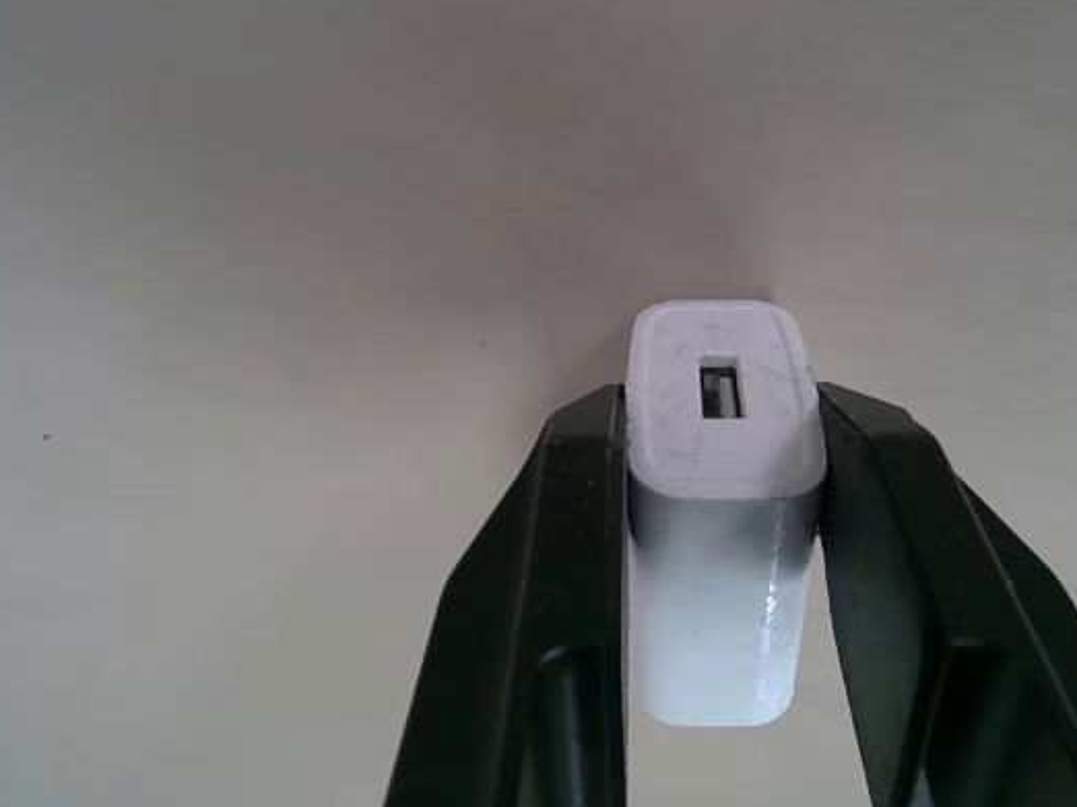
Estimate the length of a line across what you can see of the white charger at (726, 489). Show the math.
True size ≈ 6.0 cm
Endpoints: (726, 300), (726, 725)
Size in pixels = 725 − 300 = 425 px
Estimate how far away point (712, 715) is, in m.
0.115
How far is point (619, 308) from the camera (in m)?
0.114
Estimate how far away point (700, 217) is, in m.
0.104
